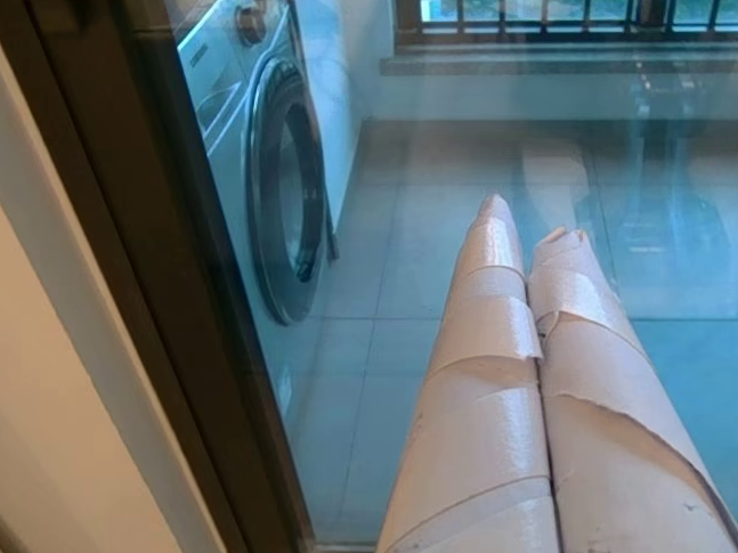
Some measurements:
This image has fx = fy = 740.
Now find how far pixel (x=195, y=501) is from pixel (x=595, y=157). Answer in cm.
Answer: ~71.0cm
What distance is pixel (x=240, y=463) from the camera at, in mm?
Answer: ~1001mm
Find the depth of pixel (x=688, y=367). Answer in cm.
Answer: ~87.4cm
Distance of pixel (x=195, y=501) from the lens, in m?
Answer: ~1.041m
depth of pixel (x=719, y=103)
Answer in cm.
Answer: ~65.3cm
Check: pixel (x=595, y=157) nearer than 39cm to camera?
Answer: no
